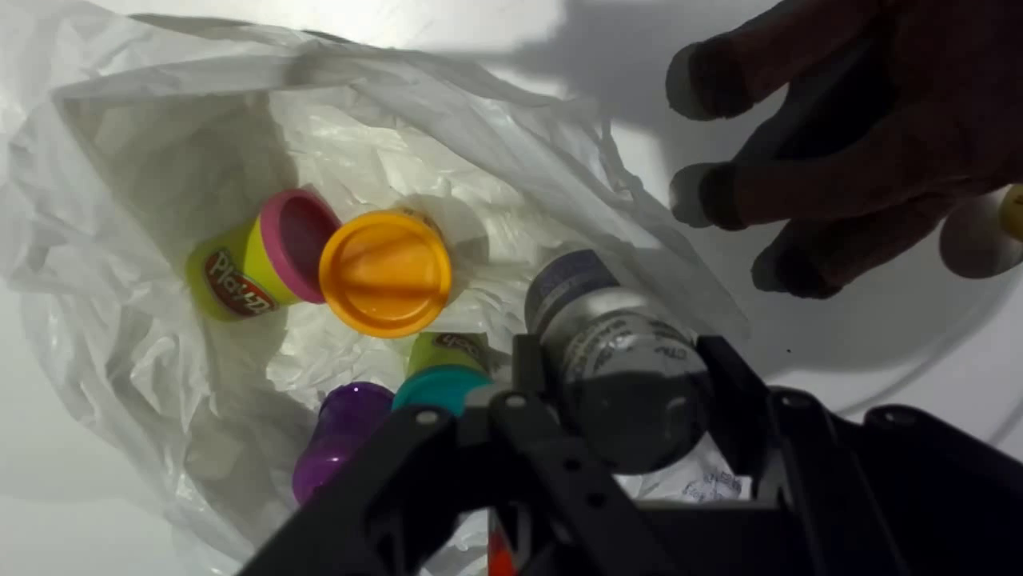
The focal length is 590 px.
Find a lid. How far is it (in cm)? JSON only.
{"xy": [385, 262], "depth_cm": 22.7}
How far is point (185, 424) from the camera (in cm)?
24.0
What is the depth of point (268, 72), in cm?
18.1
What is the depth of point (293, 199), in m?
0.245
